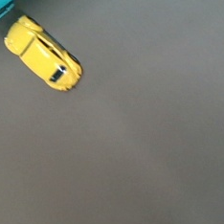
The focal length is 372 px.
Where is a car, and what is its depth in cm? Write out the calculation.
Position in the image: (43, 65)
Opposite edges: (11, 25), (75, 84)
Size in pixels = √((75 - 11)² + (84 - 25)²) = 87 px
True size ≈ 10.9 cm
Distance = focal length × true size / size in pixels = 372 × 10.9 / 87 = 46.6 cm
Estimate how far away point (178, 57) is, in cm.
45.3
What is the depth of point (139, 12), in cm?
44.7
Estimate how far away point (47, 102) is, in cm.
50.4
